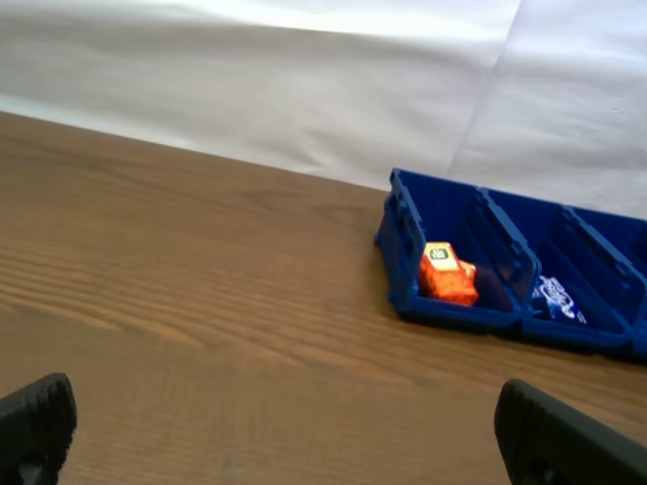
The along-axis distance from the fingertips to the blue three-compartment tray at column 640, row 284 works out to 0.257 m.
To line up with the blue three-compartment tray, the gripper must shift right.
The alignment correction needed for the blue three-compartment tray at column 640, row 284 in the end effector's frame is 0.289 m to the right and 0.118 m down.
